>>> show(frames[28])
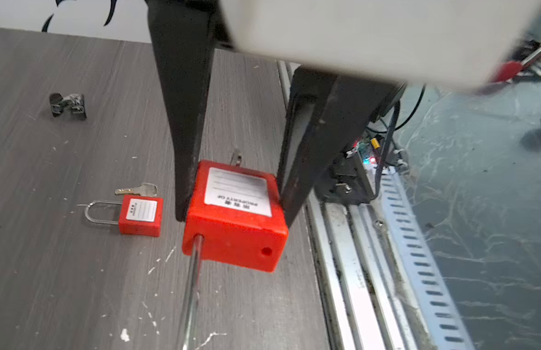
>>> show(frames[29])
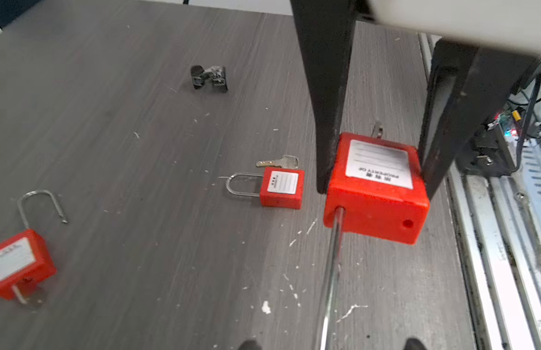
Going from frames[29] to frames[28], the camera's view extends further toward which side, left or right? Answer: Right
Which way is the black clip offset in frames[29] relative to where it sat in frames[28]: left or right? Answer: Right
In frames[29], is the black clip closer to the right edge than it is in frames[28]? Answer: Yes
